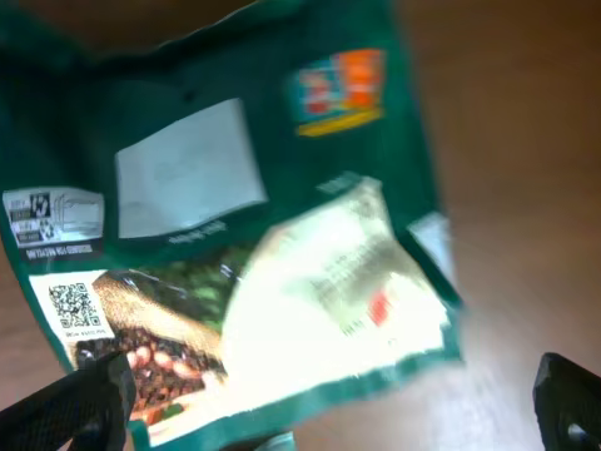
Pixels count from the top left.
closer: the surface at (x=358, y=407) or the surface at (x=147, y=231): The surface at (x=147, y=231)
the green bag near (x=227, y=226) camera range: 17 cm
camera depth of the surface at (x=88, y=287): 17 cm
